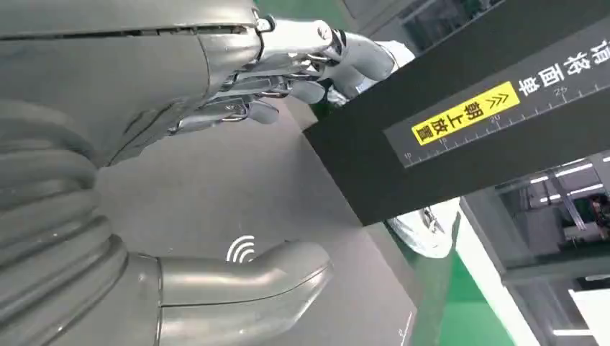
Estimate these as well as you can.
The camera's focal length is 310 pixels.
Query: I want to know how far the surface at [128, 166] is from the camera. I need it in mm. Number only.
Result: 200
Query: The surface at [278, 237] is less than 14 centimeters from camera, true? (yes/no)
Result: No
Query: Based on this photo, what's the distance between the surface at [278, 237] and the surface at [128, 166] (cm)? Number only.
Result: 13.5
